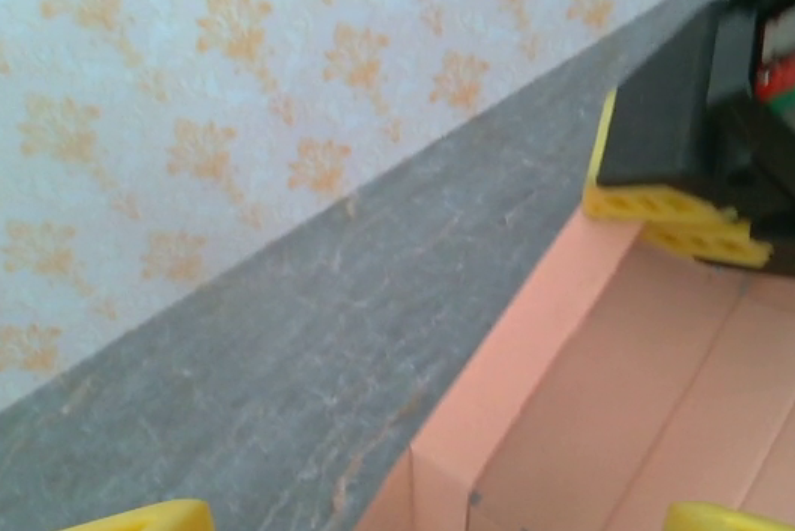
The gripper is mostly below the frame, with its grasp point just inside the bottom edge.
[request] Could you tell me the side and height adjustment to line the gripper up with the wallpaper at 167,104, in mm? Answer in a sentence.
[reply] Move 200mm to the left and 19mm up.
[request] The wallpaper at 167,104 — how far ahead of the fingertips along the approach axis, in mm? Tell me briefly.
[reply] Roughly 384mm.
